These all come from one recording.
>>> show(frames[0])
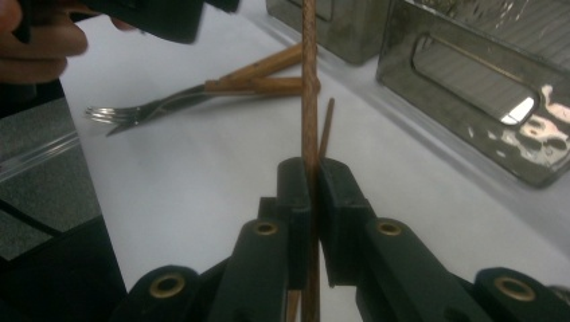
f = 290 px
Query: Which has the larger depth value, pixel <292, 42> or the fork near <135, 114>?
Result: pixel <292, 42>
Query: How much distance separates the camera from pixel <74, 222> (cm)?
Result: 95.5 cm
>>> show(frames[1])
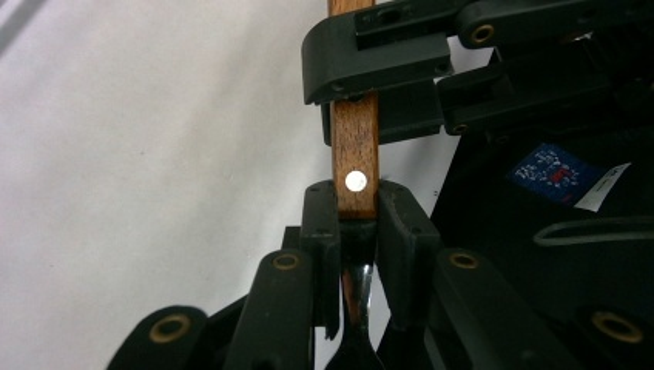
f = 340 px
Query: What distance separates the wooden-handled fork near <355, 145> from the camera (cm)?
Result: 8.9 cm
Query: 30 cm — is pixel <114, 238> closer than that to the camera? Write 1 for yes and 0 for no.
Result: 1
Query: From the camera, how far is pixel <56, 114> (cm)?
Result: 15.2 cm
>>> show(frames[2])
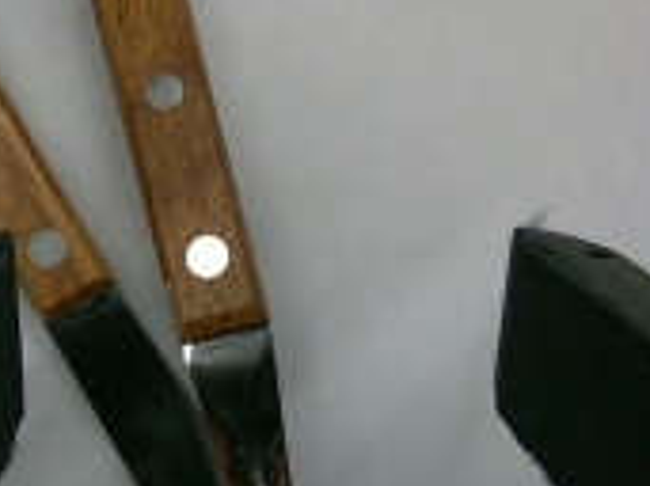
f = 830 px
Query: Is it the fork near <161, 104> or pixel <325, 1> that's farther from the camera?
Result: pixel <325, 1>
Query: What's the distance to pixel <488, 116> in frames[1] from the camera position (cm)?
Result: 12.1 cm
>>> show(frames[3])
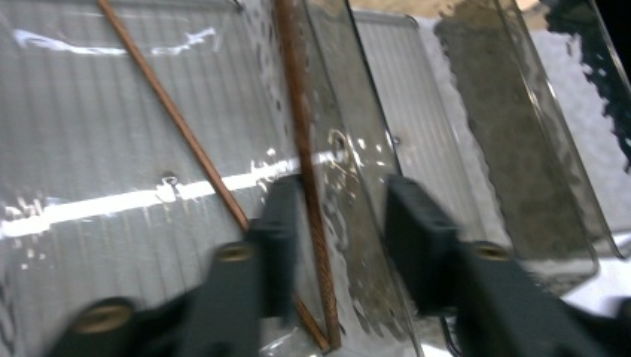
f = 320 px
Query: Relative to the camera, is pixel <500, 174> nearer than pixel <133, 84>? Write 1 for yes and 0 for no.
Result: 0
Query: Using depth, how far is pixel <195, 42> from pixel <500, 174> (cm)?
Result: 26.1 cm
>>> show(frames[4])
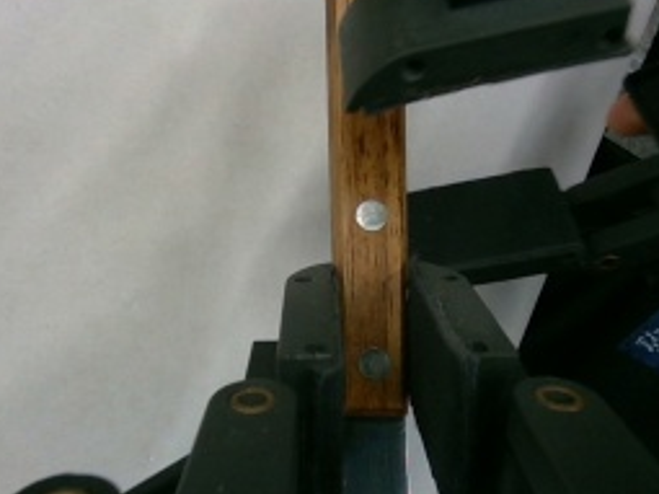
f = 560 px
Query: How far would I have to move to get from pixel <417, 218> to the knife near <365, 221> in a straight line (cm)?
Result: 4.2 cm
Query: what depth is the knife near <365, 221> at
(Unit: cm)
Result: 9.1 cm
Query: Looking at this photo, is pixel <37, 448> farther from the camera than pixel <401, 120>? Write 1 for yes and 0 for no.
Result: 1
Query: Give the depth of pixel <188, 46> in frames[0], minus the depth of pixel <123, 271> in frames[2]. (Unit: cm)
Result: 18.5 cm
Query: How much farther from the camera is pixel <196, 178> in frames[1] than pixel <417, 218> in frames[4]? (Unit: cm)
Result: 3.0 cm
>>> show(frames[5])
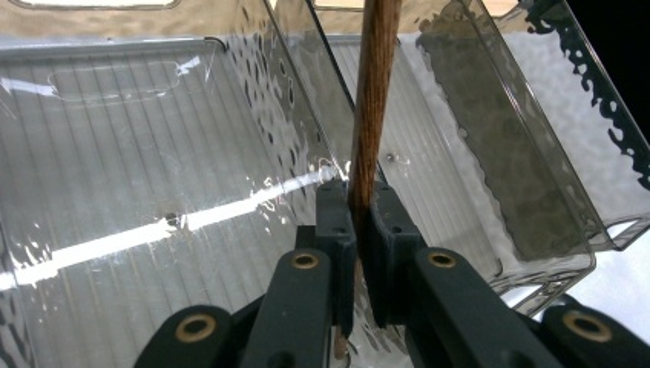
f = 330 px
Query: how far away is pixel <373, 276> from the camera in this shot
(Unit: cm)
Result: 8.7 cm
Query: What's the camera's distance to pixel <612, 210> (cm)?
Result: 36.6 cm
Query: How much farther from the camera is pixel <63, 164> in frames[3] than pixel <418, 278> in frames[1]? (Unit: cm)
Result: 9.6 cm
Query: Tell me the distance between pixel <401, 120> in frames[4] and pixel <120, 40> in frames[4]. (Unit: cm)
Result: 11.1 cm
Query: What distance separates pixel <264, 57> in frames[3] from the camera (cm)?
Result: 22.1 cm
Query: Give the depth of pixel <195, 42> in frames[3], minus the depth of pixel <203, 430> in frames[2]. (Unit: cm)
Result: 9.1 cm
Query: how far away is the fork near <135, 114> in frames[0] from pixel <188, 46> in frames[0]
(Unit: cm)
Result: 10.8 cm
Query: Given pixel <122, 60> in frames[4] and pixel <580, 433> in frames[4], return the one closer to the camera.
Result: pixel <580, 433> in frames[4]
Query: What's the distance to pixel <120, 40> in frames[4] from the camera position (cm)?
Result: 16.7 cm
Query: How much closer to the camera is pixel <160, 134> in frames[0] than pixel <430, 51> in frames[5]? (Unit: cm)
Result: 8.9 cm
